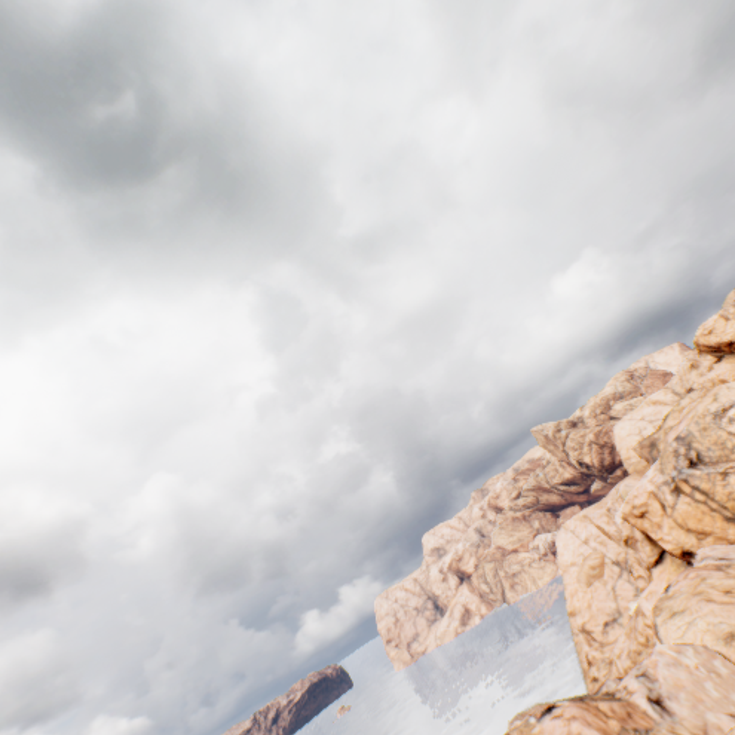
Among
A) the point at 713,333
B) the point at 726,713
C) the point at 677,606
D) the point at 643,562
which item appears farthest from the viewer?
the point at 713,333

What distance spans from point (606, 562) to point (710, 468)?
30.5m

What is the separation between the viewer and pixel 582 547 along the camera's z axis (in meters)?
77.9

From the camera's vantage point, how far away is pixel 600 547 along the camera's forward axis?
75.0m

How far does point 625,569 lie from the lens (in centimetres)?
7077

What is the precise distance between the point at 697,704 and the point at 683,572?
1387 cm

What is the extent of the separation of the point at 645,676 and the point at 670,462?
35136mm

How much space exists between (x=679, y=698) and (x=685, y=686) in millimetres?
929

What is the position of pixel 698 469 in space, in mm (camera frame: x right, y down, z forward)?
(34591, 11022, 51159)

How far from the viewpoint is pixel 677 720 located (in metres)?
22.7

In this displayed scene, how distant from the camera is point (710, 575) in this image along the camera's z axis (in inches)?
1298

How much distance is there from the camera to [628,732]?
72.6 feet

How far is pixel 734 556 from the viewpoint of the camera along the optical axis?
36770 mm

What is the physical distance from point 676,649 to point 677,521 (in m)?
30.8

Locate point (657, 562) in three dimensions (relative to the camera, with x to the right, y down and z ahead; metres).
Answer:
(34.71, 23.73, 58.00)

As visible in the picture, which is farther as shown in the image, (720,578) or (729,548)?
(729,548)

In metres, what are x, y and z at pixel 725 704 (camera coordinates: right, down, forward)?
(17.58, 16.74, 23.60)

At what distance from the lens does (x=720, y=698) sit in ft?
78.5

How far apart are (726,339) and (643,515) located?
29142mm

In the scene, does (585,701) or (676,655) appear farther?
(676,655)

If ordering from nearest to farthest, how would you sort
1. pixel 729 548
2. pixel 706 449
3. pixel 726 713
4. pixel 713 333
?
1. pixel 726 713
2. pixel 729 548
3. pixel 706 449
4. pixel 713 333

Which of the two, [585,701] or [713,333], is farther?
[713,333]

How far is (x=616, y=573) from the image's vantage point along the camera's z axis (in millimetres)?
72066
